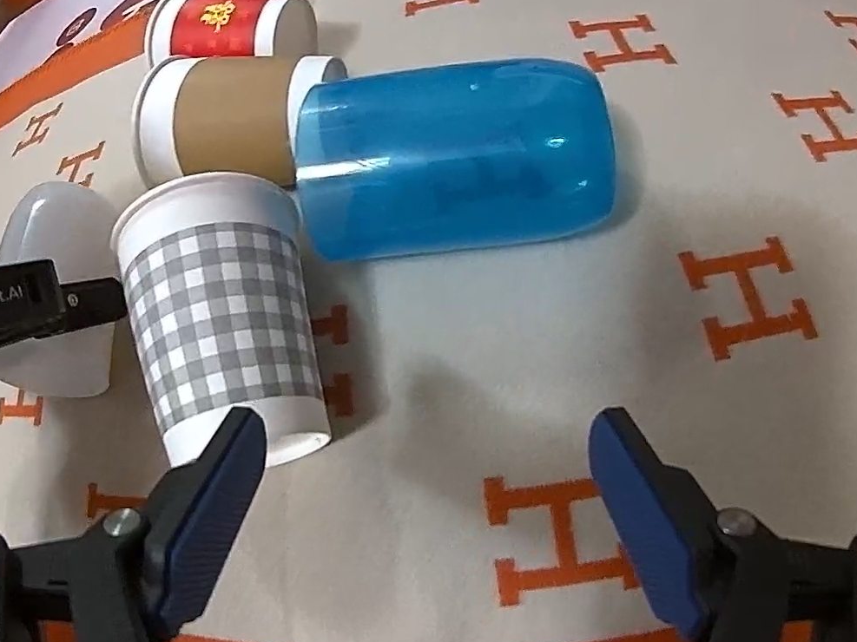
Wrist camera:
what length is the blue plastic cup near (x=466, y=154) -> Roughly 10.2 centimetres.
Looking at the blue plastic cup near (x=466, y=154), how wide is it? -> Around 6.3 centimetres across.
Is it the red paper cup near (x=196, y=22) or the grey checked paper cup near (x=206, y=249) that's farther from the camera? -> The red paper cup is more distant.
